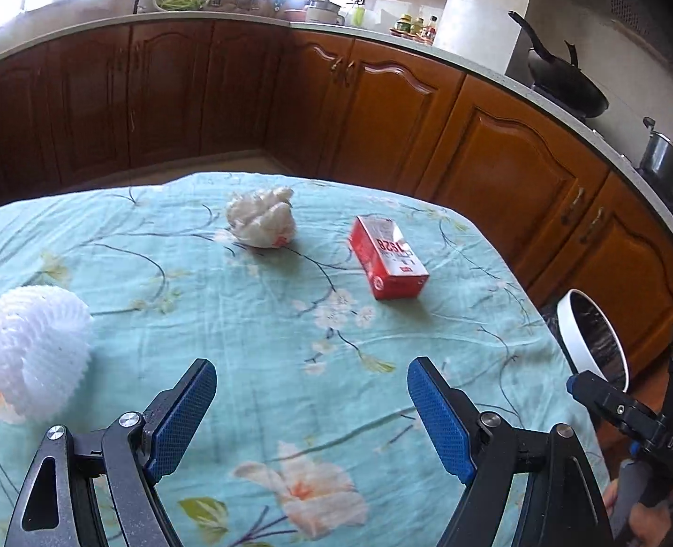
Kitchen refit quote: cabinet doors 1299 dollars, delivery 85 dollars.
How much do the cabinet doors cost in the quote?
The cabinet doors cost 1299 dollars.
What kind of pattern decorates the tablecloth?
It has a floral pattern with blossoms, leaves and thin branches.
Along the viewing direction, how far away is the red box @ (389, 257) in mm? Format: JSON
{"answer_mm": 250}
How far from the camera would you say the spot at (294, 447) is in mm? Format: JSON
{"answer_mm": 143}
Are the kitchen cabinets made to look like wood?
Yes, the cabinet doors have a reddish-brown wooden look.
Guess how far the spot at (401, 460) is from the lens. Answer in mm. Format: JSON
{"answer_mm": 153}
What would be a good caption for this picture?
Gripper poised over a kitchen table
